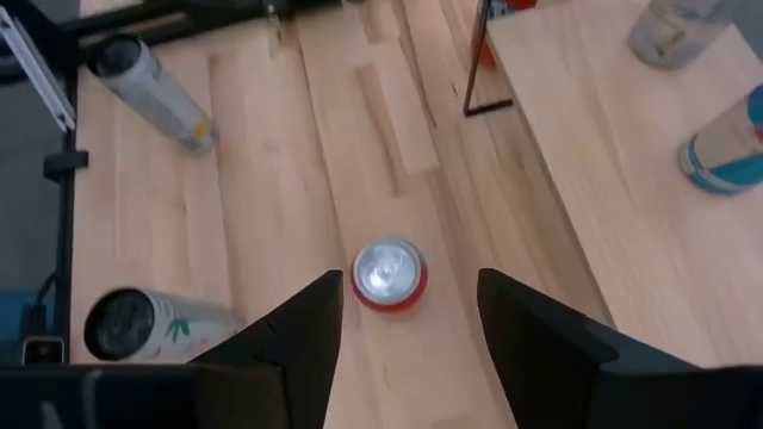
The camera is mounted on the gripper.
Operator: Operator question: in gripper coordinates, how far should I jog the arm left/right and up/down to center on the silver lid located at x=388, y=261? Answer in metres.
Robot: 0.003 metres to the left, 0.088 metres down
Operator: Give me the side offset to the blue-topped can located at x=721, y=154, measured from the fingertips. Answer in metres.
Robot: 0.218 metres to the right
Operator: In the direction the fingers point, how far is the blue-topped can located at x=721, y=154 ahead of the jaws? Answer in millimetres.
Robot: roughly 159 millimetres
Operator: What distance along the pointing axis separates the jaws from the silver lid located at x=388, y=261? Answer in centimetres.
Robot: roughly 18.7 centimetres
